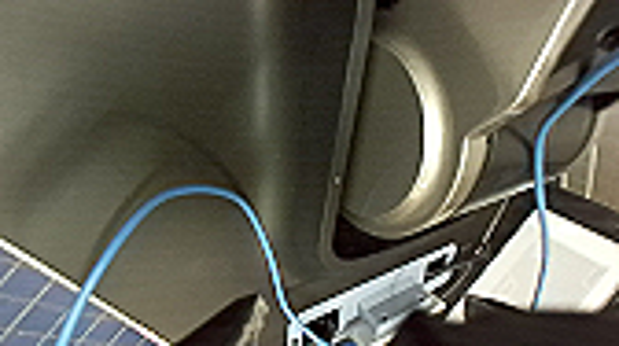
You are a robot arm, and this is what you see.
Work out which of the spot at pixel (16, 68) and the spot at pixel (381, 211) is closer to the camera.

The spot at pixel (16, 68).

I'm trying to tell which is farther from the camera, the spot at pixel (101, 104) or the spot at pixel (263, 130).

The spot at pixel (263, 130).

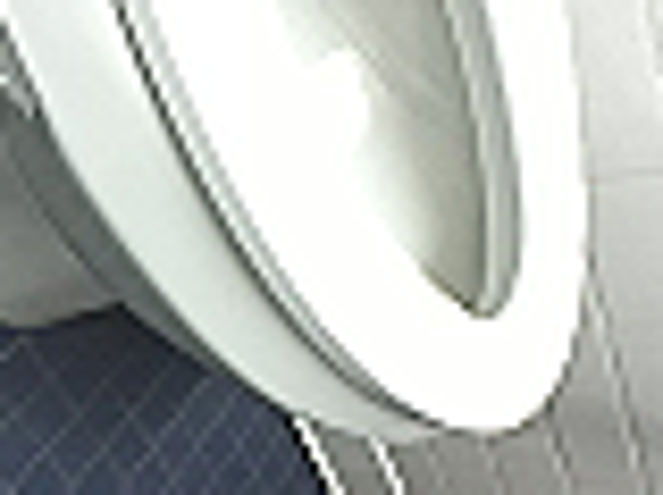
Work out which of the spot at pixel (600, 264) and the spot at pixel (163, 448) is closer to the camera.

The spot at pixel (600, 264).

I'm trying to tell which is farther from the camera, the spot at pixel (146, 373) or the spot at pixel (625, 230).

The spot at pixel (146, 373).

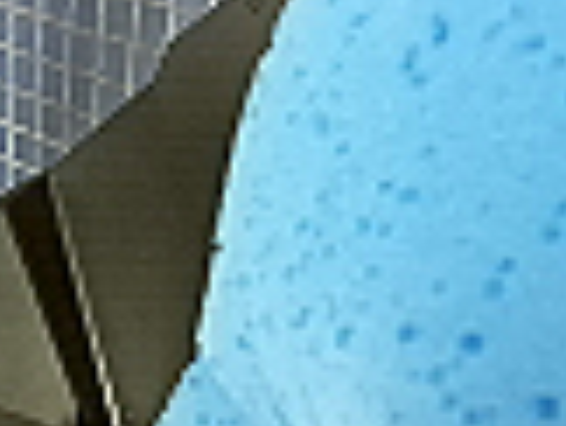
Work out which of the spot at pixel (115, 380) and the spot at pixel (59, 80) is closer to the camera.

The spot at pixel (115, 380).

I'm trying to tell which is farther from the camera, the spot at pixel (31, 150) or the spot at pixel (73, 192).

The spot at pixel (31, 150).

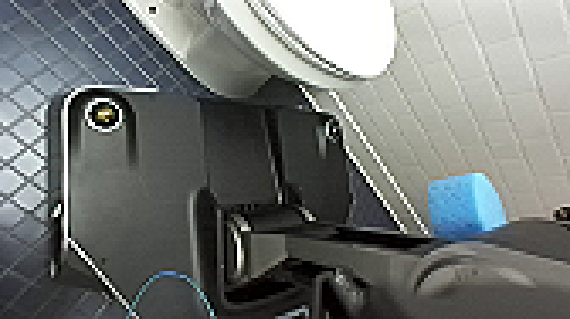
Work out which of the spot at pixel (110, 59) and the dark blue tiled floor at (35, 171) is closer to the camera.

The dark blue tiled floor at (35, 171).

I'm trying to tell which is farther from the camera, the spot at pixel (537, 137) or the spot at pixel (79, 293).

The spot at pixel (537, 137).

